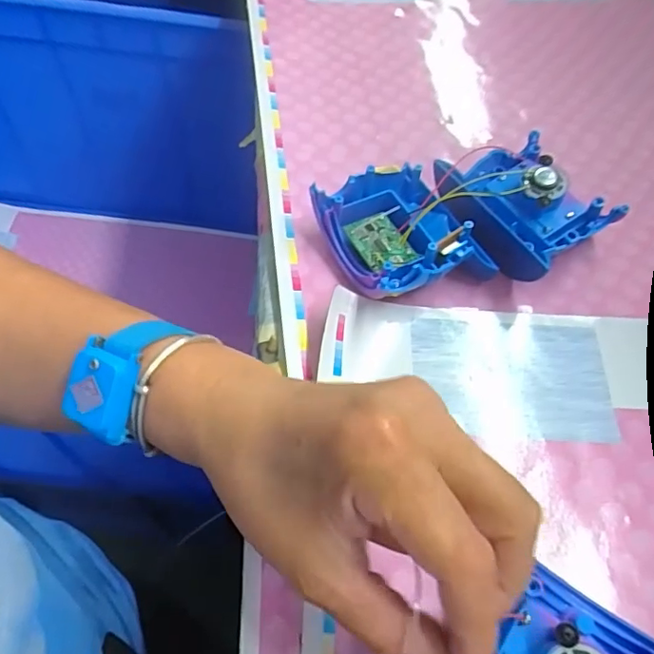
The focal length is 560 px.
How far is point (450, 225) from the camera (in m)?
0.313
